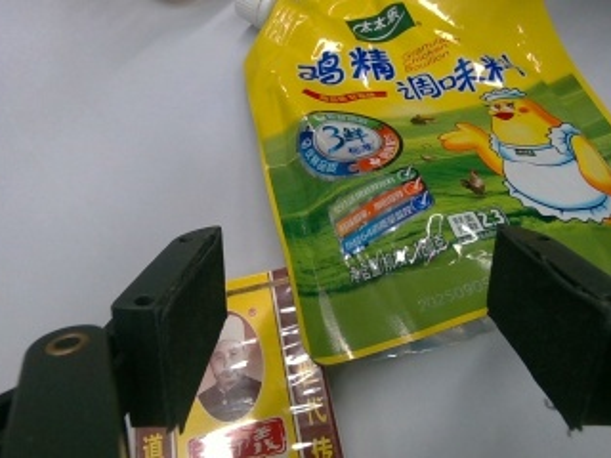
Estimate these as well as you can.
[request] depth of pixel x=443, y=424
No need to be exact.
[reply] 13 cm.
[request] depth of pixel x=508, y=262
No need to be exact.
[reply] 9 cm.
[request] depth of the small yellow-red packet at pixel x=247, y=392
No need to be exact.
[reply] 12 cm.
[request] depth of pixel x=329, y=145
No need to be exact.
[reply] 16 cm.
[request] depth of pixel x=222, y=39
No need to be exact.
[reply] 23 cm.
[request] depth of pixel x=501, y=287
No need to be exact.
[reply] 9 cm.
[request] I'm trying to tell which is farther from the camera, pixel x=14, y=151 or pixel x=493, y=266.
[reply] Pixel x=14, y=151.
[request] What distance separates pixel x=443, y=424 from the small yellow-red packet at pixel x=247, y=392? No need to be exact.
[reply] 7 cm.
